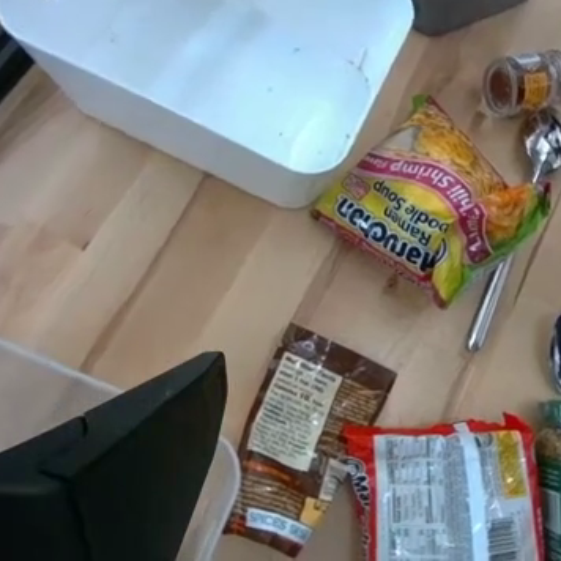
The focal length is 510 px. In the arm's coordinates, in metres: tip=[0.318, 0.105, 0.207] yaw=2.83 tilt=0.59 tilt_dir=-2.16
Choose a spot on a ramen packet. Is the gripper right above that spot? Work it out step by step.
Ramen packet: at (432, 222)
Where the gripper would land: (312, 387)
Error right in the picture ≈ 0.063 m
Error up in the picture ≈ 0.092 m
Picture right, in the arm's axes = (cos(yaw), sin(yaw)) = (cos(2.83), sin(2.83)) = (-0.952, 0.307)
Picture up, in the arm's axes = (-sin(yaw), cos(yaw)) = (-0.307, -0.952)
Move = error right × picture right + error up × picture up = 0.063 × (-0.952, 0.307) + 0.092 × (-0.307, -0.952) = (-0.088, -0.068) m
New position = tip + move = (0.318, 0.105) + (-0.088, -0.068) = (0.230, 0.037) m
Distance to move = √((-0.088)² + (-0.068)²) = 0.111 m
Lined up (within 0.02 m)? 0.111 ≥ 0.02, so no
